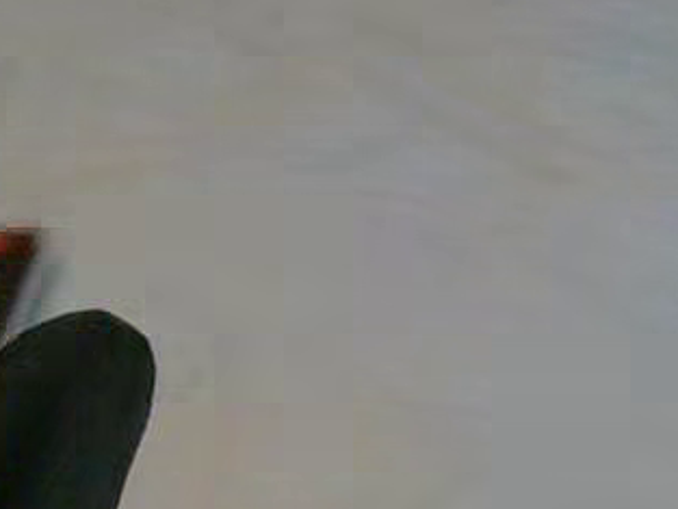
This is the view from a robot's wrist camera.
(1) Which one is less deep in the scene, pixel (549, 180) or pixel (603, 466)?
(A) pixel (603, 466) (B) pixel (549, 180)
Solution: A
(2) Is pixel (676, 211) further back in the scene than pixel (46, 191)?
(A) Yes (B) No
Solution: B
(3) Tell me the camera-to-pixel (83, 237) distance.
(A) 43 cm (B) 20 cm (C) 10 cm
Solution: A
